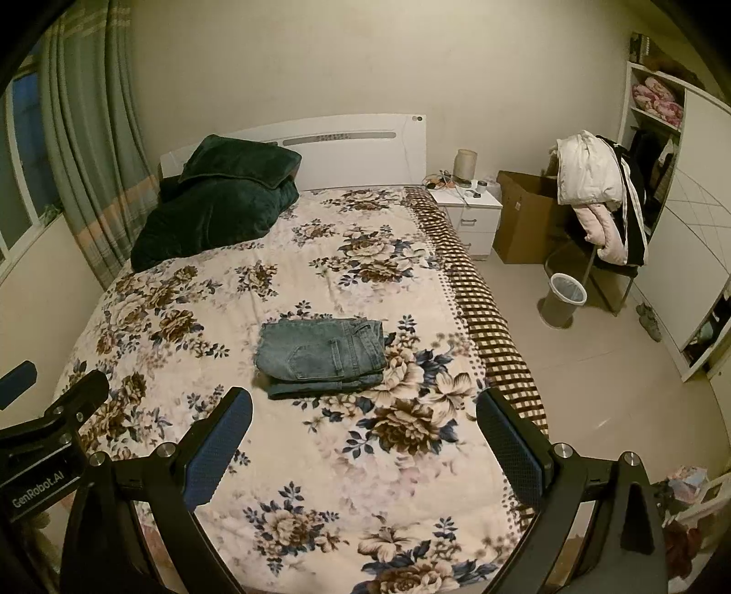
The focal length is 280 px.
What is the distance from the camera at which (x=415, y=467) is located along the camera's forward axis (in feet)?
1.847

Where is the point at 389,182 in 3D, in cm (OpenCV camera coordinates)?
(18.2, -84.5, 173.2)

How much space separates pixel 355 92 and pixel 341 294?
52.51 inches

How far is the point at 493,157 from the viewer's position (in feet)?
5.506

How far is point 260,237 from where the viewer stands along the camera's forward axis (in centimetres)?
128.4

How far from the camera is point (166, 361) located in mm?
773

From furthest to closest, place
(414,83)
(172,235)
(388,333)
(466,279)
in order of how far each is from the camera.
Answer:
(414,83), (172,235), (466,279), (388,333)

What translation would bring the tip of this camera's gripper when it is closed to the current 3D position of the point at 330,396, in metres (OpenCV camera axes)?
(-0.084, 0.190, 0.572)

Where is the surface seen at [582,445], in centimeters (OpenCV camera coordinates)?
(109.7, 67.9, 95.3)

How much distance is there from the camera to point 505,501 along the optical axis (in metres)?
0.487

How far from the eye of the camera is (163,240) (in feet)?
3.817

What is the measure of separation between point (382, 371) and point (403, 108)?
1.613m

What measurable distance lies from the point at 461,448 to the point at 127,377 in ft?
3.534

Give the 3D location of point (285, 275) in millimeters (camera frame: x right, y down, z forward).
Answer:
(-298, -133, 1067)

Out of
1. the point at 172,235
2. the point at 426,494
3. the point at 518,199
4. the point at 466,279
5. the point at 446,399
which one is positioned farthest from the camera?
the point at 518,199

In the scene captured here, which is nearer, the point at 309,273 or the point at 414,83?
the point at 309,273

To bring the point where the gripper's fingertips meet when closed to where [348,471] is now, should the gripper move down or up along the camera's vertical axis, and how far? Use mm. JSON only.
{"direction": "down", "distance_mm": 332}

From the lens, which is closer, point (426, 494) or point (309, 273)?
point (426, 494)

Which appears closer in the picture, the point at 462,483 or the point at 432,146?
the point at 462,483

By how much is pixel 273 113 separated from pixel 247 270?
1.123 meters

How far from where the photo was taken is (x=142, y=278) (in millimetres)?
1091

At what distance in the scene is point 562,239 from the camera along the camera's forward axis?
1707mm

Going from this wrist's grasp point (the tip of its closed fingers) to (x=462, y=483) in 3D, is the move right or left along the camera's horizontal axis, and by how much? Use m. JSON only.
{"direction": "right", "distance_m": 0.229}

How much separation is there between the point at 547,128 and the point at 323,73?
1.634 metres

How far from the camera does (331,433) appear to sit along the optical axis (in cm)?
63.1

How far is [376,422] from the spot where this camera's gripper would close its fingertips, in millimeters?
572

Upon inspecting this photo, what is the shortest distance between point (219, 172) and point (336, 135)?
755 millimetres
